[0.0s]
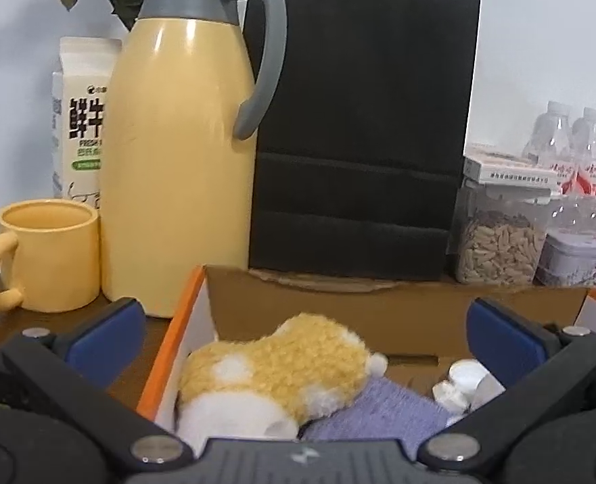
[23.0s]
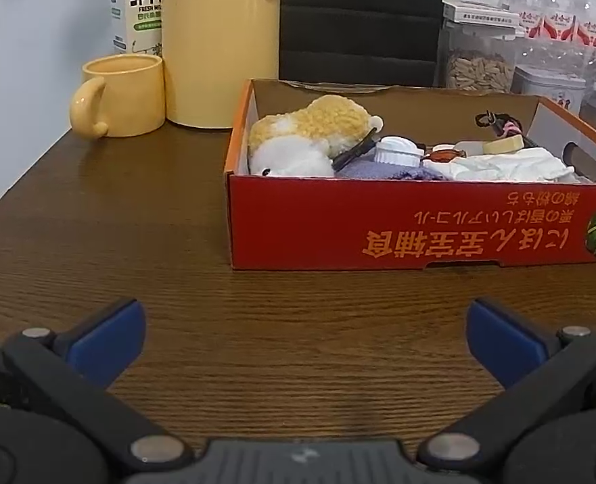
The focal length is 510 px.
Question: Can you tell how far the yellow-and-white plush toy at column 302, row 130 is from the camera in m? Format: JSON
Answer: {"value_m": 0.379}

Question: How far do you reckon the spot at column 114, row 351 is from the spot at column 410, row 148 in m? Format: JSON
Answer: {"value_m": 0.310}

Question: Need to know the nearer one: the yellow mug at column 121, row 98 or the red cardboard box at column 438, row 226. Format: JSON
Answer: {"value": "red cardboard box"}

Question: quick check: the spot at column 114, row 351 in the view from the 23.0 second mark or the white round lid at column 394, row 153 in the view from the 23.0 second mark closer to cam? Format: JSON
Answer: {"value": "spot at column 114, row 351 in the view from the 23.0 second mark"}

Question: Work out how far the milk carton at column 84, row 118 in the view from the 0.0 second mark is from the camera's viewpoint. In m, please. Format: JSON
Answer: {"value_m": 0.456}

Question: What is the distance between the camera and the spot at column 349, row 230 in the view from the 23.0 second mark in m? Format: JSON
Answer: {"value_m": 0.321}

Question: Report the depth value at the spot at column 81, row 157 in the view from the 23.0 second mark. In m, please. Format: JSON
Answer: {"value_m": 0.487}

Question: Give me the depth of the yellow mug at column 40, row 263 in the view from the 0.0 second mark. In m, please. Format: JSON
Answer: {"value_m": 0.382}

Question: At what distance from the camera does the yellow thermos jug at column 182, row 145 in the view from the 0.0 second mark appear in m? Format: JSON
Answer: {"value_m": 0.384}

